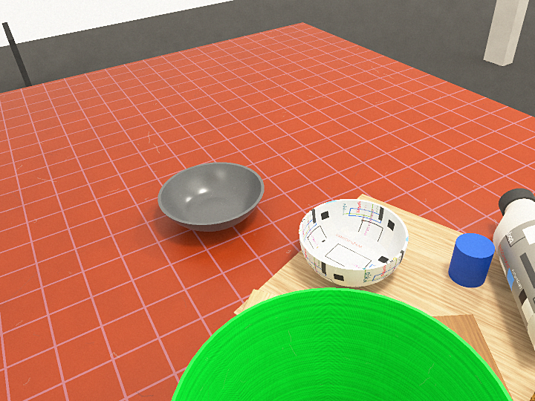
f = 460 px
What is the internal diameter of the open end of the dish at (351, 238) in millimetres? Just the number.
87
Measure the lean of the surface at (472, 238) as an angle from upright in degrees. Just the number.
90
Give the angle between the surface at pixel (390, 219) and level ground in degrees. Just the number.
85
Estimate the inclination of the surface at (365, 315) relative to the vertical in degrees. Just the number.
7
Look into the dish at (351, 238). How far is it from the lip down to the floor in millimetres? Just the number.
31
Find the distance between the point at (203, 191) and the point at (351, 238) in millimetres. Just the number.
170
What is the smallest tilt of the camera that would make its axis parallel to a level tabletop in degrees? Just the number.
37
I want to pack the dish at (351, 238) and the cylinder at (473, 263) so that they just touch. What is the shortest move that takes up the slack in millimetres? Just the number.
37
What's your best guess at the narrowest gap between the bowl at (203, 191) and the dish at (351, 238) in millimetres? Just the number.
53
